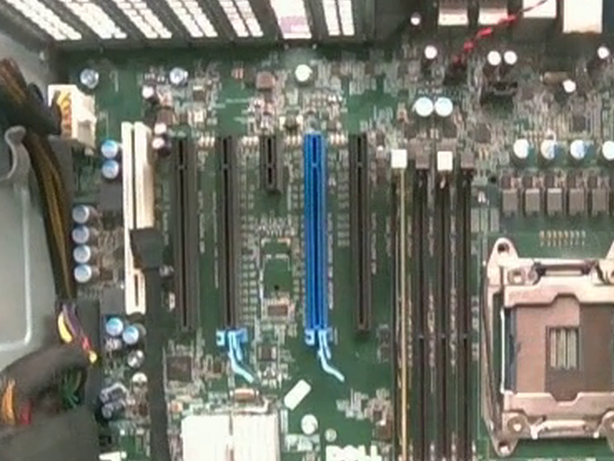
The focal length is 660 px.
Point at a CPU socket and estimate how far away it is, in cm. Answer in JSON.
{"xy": [563, 318], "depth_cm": 31.1}
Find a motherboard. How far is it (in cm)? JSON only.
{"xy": [453, 302], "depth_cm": 31.2}
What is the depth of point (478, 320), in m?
0.313
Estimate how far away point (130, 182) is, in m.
0.296
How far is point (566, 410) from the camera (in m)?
0.311
